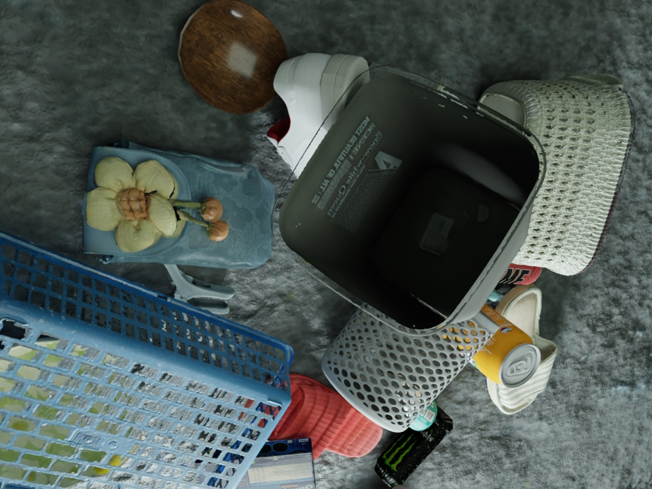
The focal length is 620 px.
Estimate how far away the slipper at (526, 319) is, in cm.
98.5
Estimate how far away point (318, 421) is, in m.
0.827
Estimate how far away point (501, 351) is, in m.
0.835
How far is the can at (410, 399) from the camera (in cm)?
91.3
